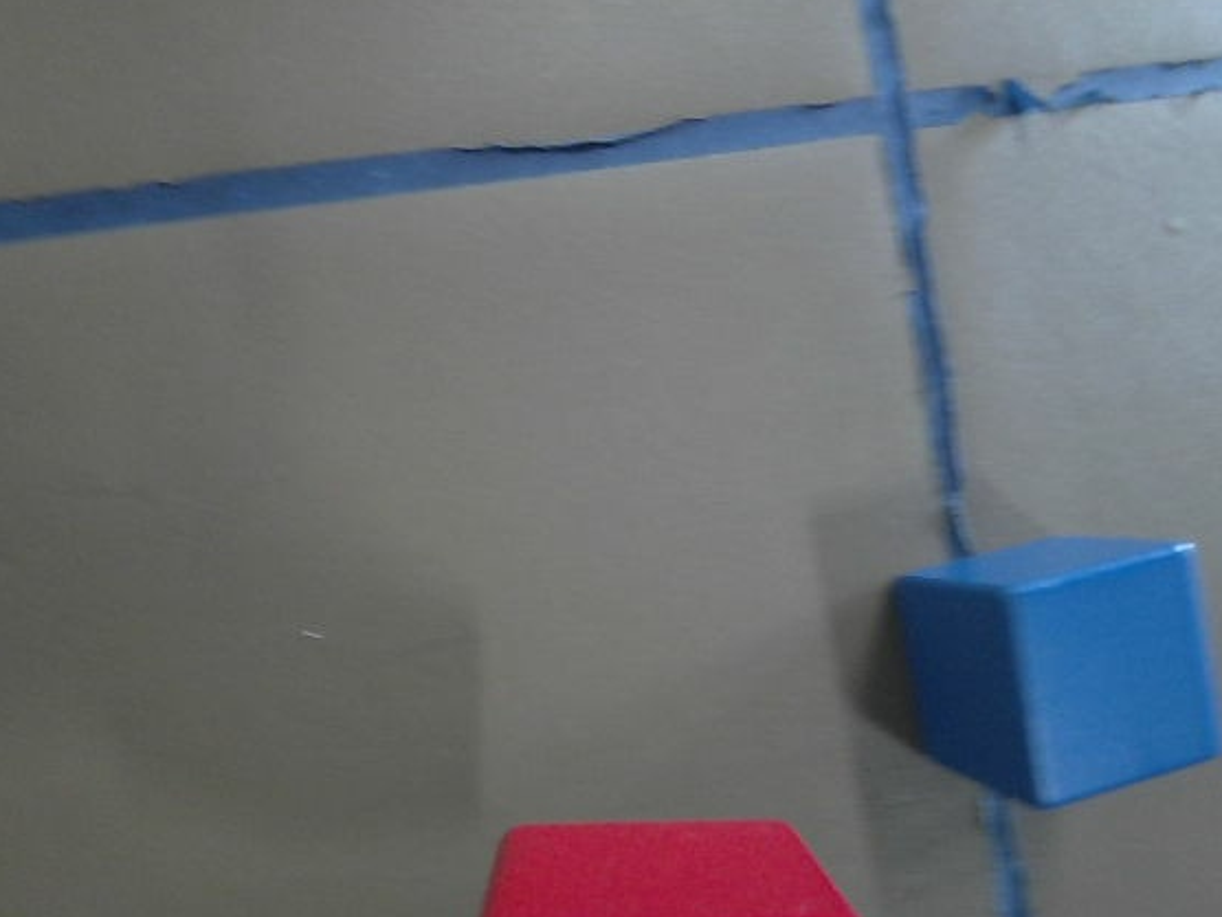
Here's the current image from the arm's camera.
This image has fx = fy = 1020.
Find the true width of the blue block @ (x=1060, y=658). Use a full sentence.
The true width of the blue block @ (x=1060, y=658) is 6.7 cm.
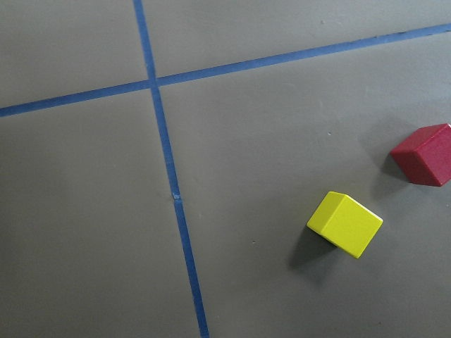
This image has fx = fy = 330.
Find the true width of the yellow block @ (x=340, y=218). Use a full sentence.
The true width of the yellow block @ (x=340, y=218) is 6.0 cm.
